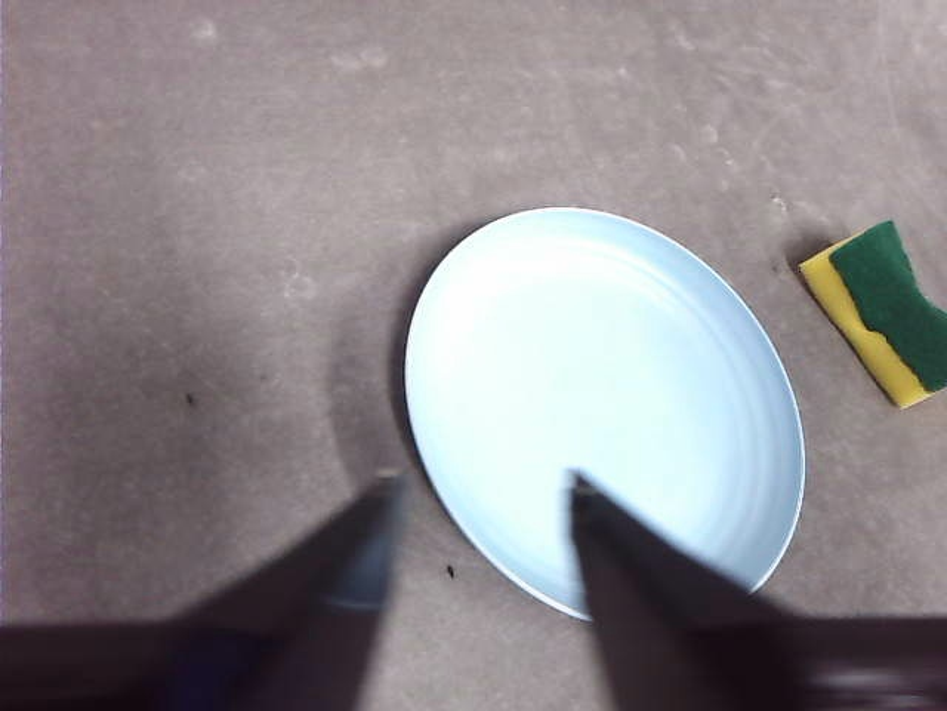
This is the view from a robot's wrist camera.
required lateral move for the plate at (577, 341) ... Right
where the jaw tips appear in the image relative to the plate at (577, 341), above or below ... Below
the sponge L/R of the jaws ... Right
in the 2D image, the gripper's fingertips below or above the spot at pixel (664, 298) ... Below
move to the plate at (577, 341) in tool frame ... 4.7 cm right, 4.1 cm down and 21.0 cm forward
